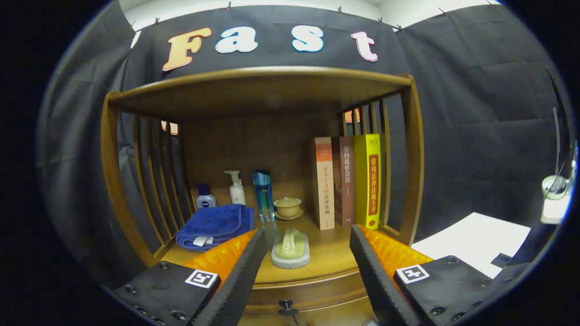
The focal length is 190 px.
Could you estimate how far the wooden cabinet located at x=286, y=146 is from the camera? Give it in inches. Roughly 23.3 in.
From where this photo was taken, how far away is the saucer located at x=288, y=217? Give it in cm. The camera is 53.6 cm from the saucer located at x=288, y=217.
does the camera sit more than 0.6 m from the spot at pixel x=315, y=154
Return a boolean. false
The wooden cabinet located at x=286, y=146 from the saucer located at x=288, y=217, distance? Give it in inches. Roughly 9.9 in in a straight line.
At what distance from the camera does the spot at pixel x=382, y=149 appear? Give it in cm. About 38.4 cm.
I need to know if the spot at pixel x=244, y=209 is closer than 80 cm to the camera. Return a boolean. true
